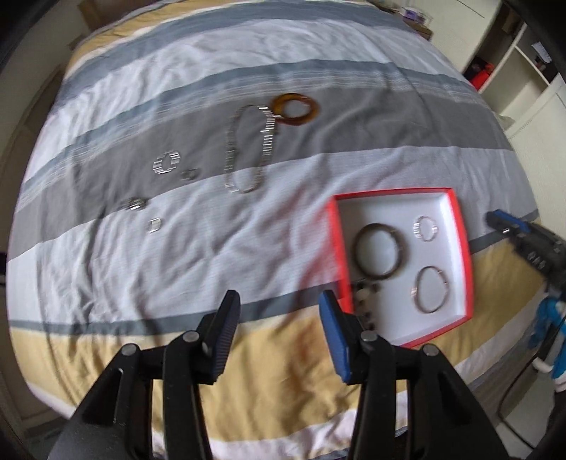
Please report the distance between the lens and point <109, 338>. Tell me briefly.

0.239 m, roughly.

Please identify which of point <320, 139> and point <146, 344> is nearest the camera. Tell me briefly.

Point <146, 344> is in front.

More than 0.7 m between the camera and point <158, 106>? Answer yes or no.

No

